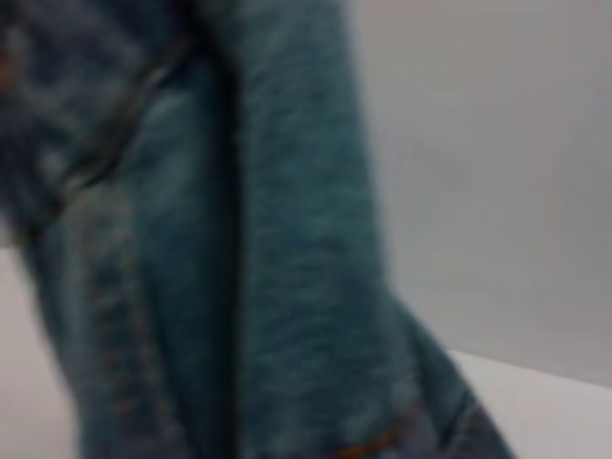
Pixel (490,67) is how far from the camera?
Close to 12.0 in.
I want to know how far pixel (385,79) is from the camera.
13.0 in or so.
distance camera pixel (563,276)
About 12.9 in from the camera.
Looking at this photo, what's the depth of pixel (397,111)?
13.3 in.
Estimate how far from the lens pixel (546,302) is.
Close to 13.3 in.
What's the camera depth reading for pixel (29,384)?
Pixel (29,384) sits about 15.2 in away.
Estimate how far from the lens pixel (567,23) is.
11.0 in or so.
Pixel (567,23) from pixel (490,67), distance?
approx 1.6 in
